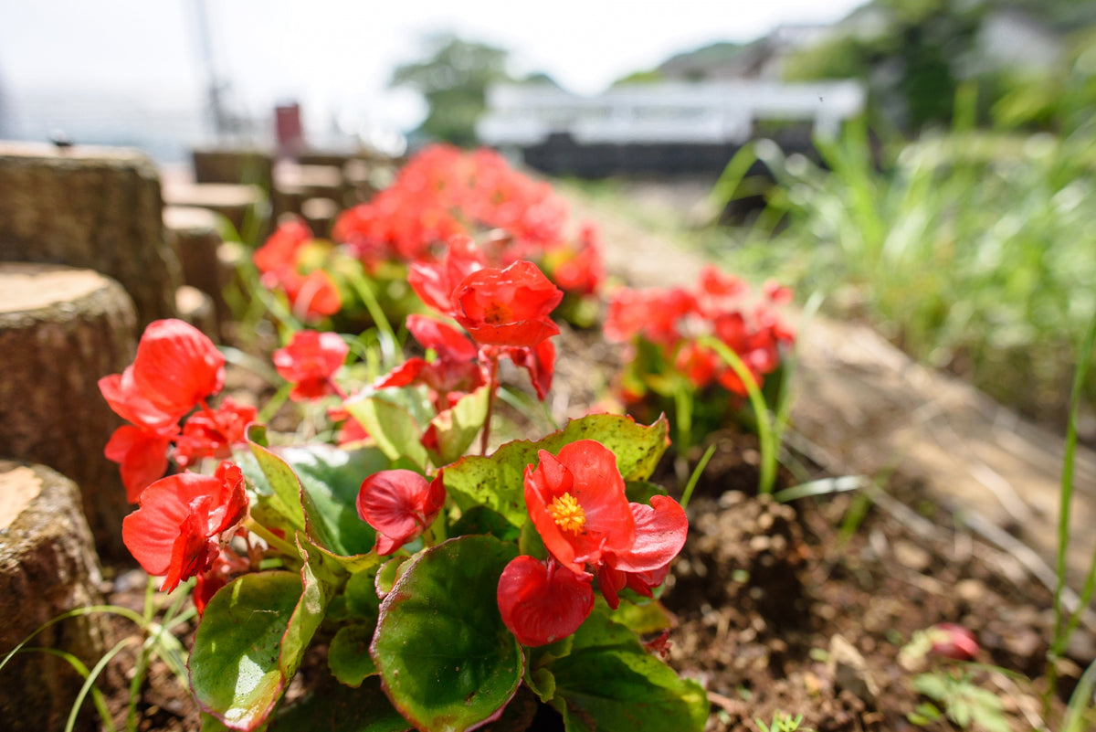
How far into the scene is the begonia plant at (698, 351), counting from the camera? -> Around 0.476 m
Please tell me the depth of the glossy green leaf at (515, 456) as seen from the camera. -> Around 0.265 m
depth from camera for the spot at pixel (762, 575) -> Around 0.408 m
The spot at pixel (720, 556) and the spot at pixel (455, 423): which of them is farther from the lens? -> The spot at pixel (720, 556)
How far is the spot at pixel (75, 234) from me, looking through this camera? -> Around 0.423 m
How far is it from the glossy green leaf at (515, 456) over to the begonia plant at (698, 351)? -> Around 0.240 m
dist the spot at pixel (75, 234) to the spot at pixel (762, 575)? -> Around 0.429 m
